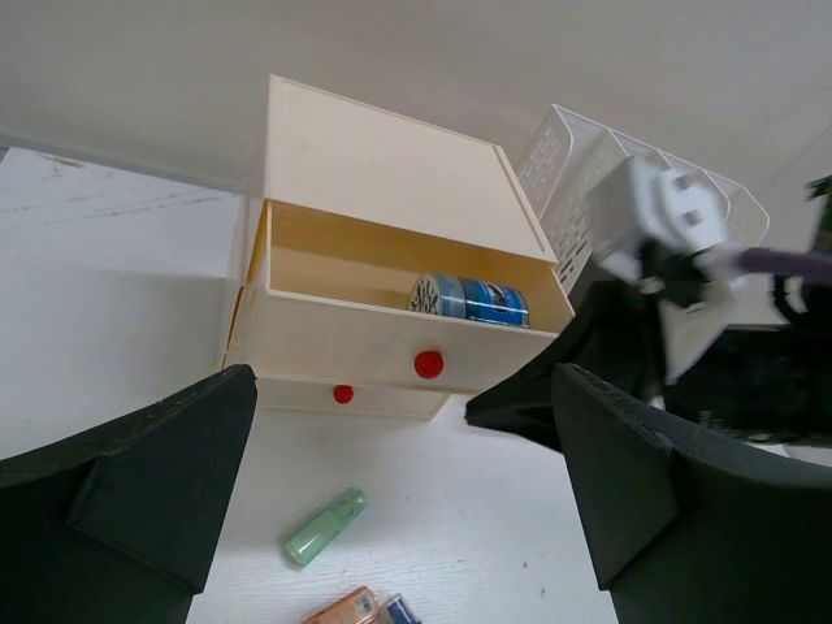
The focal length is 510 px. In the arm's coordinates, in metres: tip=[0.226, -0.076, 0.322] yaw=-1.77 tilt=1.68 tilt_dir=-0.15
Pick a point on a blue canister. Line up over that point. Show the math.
Blue canister: pixel (468, 300)
Spot straight below the gripper: below the image
Gap right in the image ≈ 0.081 m
Gap up in the image ≈ 0.159 m
Image right, in the arm's axes = (cos(yaw), sin(yaw)) = (cos(-1.77), sin(-1.77)) = (-0.198, -0.980)
Image up, in the arm's axes = (-sin(yaw), cos(yaw)) = (0.980, -0.198)
Move = gap right × image right + gap up × image up = 0.081 × (-0.198, -0.980) + 0.159 × (0.980, -0.198) = (0.140, -0.111) m
Goal = tip + move = (0.226, -0.076) + (0.140, -0.111) = (0.366, -0.187) m
Distance to move = √(0.140² + (-0.111)²) = 0.179 m
Lined up before the move (within 0.02 m)? 0.179 ≥ 0.02, so no
